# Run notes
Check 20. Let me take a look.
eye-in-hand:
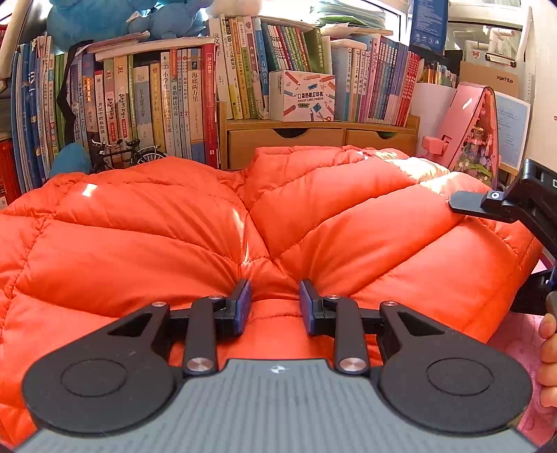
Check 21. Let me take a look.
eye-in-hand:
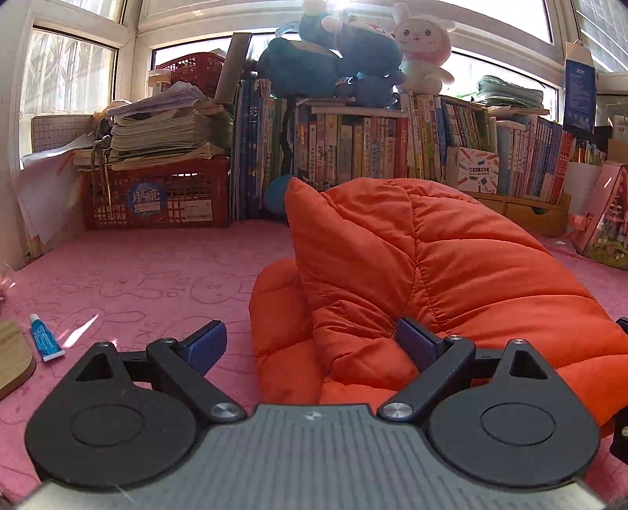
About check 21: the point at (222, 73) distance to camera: 455 millimetres.
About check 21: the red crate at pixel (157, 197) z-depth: 525 millimetres.
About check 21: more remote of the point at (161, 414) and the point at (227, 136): The point at (227, 136).
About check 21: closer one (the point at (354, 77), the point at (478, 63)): The point at (354, 77).
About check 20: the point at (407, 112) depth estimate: 566 millimetres.
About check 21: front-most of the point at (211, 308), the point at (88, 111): The point at (211, 308).
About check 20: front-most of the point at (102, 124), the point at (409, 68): The point at (102, 124).
